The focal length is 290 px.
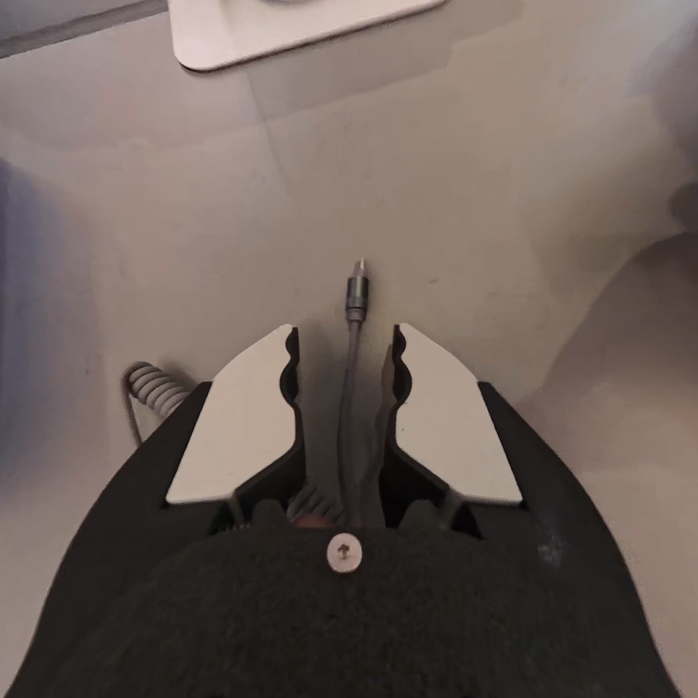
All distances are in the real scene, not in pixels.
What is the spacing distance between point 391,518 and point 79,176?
303 mm

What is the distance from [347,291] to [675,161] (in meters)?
0.20

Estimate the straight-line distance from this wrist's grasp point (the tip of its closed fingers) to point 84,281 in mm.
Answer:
175

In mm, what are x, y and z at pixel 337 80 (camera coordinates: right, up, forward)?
(-9, 195, 212)

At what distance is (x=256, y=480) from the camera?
6.4cm

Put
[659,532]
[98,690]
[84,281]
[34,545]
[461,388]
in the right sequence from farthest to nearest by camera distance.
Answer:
[84,281]
[34,545]
[659,532]
[461,388]
[98,690]

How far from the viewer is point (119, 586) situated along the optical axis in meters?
0.05

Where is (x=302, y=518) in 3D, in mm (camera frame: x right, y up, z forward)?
(-22, -79, 137)

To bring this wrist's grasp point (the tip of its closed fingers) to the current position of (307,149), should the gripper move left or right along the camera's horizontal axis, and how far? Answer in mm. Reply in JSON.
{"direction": "left", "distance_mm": 27}

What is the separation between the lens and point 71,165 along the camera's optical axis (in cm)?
21.5

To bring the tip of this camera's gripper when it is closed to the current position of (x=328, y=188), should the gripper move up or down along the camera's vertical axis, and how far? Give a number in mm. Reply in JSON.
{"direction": "up", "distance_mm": 93}

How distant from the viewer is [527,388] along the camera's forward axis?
142mm

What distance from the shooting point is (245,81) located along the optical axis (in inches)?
8.71

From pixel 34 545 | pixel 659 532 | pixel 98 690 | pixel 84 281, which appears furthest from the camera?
pixel 84 281

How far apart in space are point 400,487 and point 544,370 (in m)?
0.11

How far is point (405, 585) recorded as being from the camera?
0.04 meters

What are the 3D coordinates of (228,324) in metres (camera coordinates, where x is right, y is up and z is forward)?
(-0.069, 0.014, 0.168)

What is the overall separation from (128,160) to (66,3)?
0.730 feet

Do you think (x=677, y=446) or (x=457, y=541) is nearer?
(x=457, y=541)

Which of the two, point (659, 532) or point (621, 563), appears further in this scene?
point (659, 532)

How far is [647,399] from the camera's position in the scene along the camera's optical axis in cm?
13.5

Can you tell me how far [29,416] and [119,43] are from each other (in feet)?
1.01

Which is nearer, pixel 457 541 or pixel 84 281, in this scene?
pixel 457 541

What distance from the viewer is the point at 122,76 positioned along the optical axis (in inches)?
9.31

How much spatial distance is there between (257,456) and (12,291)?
9.35 inches

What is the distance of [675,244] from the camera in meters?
0.15

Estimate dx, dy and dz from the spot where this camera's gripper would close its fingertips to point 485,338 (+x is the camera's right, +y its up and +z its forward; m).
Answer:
(0.072, -0.004, 0.008)
